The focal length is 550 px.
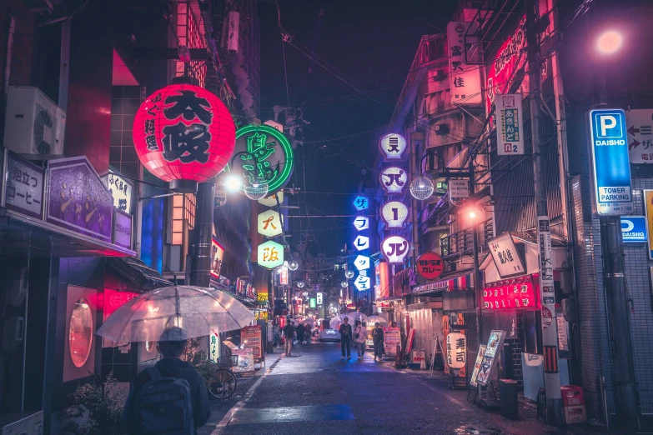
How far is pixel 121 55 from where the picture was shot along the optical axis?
13.9 metres

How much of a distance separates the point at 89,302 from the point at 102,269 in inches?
34.4

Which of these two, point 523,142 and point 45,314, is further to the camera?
point 523,142

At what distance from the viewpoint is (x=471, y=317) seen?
2184cm

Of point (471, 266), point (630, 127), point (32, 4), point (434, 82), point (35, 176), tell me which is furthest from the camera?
point (434, 82)

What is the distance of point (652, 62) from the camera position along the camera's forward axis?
45.0 ft

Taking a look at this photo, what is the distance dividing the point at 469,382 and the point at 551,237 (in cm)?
582

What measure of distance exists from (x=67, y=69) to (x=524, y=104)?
13.0 m

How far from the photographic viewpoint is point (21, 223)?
236 inches

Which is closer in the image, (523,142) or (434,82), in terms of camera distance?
(523,142)

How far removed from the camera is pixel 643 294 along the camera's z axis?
41.5 ft

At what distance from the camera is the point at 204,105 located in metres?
9.36

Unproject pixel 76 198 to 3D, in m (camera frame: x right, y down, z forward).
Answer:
(-3.52, -0.26, 7.80)

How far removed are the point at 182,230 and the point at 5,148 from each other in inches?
544

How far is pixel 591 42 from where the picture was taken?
12094 mm

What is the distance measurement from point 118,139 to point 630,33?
46.1 ft

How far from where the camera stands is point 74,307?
10938 millimetres

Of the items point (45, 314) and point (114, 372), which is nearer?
point (45, 314)

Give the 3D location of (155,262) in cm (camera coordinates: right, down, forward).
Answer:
(-552, 147, 1791)

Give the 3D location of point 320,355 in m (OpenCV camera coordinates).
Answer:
(-0.37, 8.71, 35.00)

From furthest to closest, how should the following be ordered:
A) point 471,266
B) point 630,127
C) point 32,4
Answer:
point 471,266
point 630,127
point 32,4

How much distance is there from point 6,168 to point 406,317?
31882mm

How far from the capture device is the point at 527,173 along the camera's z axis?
16.9 meters
